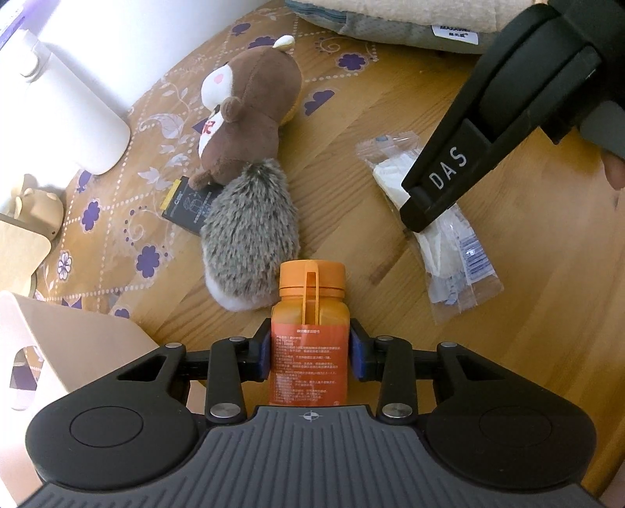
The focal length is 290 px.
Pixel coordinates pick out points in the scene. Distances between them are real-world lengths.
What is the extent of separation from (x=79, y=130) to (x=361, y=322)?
0.28 metres

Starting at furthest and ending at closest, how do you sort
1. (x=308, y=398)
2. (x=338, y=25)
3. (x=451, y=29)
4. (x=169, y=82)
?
1. (x=169, y=82)
2. (x=338, y=25)
3. (x=451, y=29)
4. (x=308, y=398)

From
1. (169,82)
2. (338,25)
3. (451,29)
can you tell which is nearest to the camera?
(451,29)

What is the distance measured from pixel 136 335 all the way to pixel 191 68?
0.890 feet

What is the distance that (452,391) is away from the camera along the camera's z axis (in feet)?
0.22

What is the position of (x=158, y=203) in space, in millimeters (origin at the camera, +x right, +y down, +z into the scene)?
(-127, -43, 213)

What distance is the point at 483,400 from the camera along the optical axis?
0.06 m

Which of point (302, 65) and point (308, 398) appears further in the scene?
point (302, 65)

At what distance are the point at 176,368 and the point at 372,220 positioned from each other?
14.8cm

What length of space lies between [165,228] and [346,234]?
139 millimetres

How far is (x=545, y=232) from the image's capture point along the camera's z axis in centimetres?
16.8

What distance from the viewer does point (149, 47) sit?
0.21m

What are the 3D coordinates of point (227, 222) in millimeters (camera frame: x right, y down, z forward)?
(-46, -18, 154)

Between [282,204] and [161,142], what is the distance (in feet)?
0.52

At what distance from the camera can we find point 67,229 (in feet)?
0.75

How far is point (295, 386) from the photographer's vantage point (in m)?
0.12

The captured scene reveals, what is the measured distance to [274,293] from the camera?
0.526ft

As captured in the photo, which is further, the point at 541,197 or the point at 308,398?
the point at 541,197

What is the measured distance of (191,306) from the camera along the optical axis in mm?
190

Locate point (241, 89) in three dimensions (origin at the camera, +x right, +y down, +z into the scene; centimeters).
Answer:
(-4.3, -10.0, 15.1)

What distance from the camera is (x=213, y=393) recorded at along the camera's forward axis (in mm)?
67

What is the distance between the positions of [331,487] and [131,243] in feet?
0.77

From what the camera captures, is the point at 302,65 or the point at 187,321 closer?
the point at 187,321
